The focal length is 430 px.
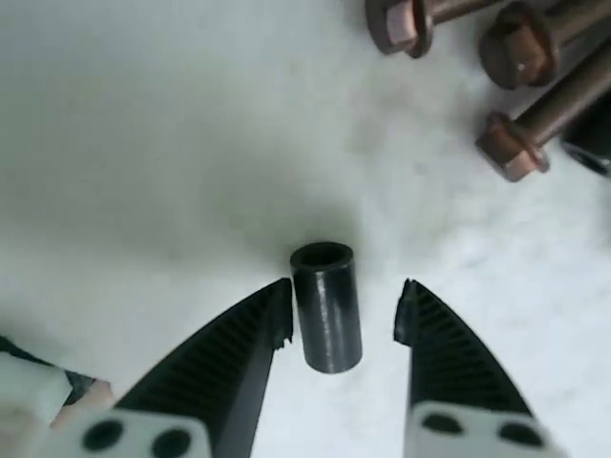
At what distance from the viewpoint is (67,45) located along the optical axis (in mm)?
108

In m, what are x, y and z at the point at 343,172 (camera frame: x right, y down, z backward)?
(0.009, -0.017, -0.129)

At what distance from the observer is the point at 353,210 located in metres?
0.14

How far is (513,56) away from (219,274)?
0.10 m

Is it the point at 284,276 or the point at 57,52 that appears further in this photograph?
the point at 284,276

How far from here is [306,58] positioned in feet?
0.38

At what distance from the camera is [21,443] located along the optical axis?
125mm

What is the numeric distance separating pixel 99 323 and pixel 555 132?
0.480 feet

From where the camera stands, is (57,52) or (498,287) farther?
(498,287)

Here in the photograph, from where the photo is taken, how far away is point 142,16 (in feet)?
0.35

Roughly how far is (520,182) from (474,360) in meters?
0.07

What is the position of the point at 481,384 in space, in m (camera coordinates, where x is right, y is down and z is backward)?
(0.034, 0.031, -0.088)

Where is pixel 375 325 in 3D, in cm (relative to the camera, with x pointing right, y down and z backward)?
(2.2, 3.4, -15.2)

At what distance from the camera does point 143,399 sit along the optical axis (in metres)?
0.08

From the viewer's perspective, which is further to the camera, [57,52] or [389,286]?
[389,286]

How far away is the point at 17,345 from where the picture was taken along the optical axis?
0.447 ft

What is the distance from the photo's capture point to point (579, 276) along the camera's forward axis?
0.506ft

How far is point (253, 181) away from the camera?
12.7cm

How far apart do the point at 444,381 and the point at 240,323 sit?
5.1 cm

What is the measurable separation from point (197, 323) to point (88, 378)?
42 millimetres

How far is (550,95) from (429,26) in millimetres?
40
